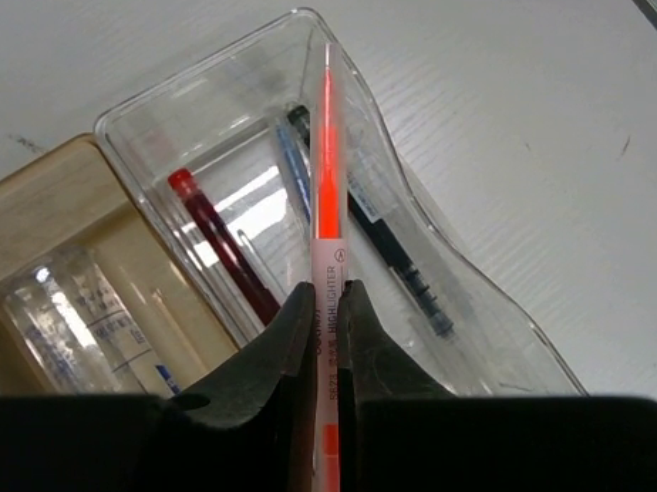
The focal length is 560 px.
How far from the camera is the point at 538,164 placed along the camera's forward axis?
0.802 ft

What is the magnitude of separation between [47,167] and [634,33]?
10.08 inches

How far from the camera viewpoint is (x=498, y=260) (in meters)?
0.239

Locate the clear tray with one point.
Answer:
(196, 67)

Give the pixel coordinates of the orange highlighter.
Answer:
(326, 161)

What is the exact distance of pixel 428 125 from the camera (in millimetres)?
244

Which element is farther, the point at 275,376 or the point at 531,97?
the point at 531,97

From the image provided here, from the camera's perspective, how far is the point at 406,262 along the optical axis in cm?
23.0

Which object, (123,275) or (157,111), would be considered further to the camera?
(123,275)

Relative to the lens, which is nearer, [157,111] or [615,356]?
[157,111]

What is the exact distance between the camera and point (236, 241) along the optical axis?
23.2 cm

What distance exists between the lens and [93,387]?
0.641 ft

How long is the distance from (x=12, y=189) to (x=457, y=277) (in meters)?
0.165

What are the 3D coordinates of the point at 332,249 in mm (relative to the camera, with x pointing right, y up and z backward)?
(1, -1, -128)

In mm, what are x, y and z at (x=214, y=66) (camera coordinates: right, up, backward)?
(-36, 57, -176)

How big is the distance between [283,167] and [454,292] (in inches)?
3.49

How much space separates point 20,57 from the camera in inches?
9.45

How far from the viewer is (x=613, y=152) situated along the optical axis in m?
0.247

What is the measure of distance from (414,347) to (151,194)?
12.3cm
